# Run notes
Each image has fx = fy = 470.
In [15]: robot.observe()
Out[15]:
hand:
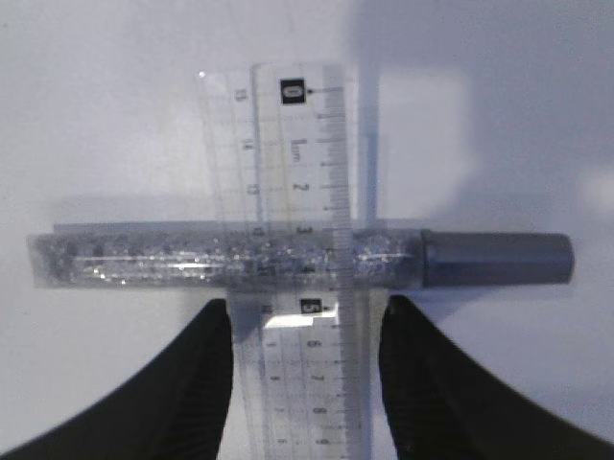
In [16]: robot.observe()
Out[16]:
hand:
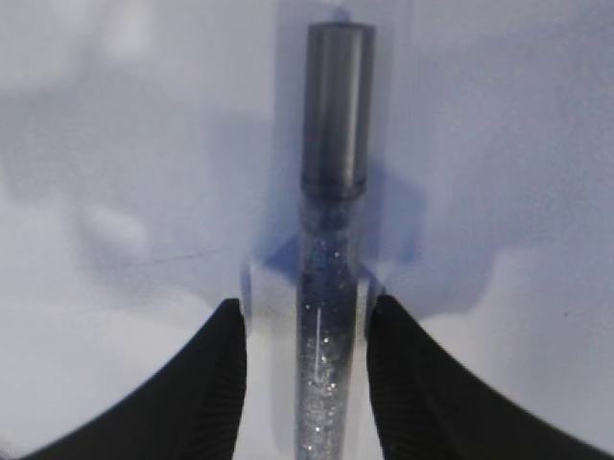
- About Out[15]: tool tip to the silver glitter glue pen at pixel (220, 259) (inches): 1.0
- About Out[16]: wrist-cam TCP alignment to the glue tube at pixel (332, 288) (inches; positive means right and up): +0.2, +0.5
